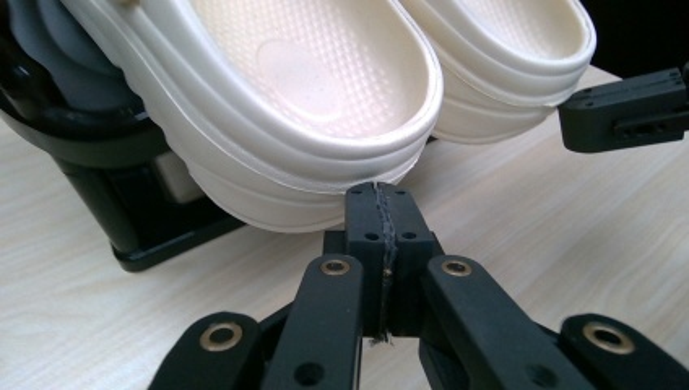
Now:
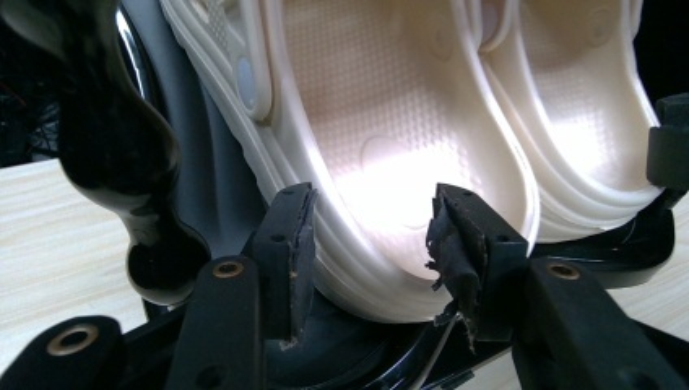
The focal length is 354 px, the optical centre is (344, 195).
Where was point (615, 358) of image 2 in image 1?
on the gripper
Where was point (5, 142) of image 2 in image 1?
out of view
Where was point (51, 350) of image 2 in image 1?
on the gripper
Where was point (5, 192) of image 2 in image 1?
out of view
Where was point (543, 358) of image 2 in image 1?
on the gripper
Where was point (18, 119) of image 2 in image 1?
out of view
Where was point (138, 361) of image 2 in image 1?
on the gripper
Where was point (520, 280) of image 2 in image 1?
on the gripper
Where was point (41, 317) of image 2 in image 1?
out of view
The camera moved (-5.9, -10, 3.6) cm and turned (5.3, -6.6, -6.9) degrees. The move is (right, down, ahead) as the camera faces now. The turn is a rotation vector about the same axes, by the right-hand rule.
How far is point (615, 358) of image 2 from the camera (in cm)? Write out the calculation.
In image 1: it moves with the camera, so can't triangulate
Depth by eye ≈ 4.9 cm
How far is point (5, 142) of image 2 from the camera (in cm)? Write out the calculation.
In image 1: out of view, so can't triangulate
Depth by eye ≈ 124.9 cm
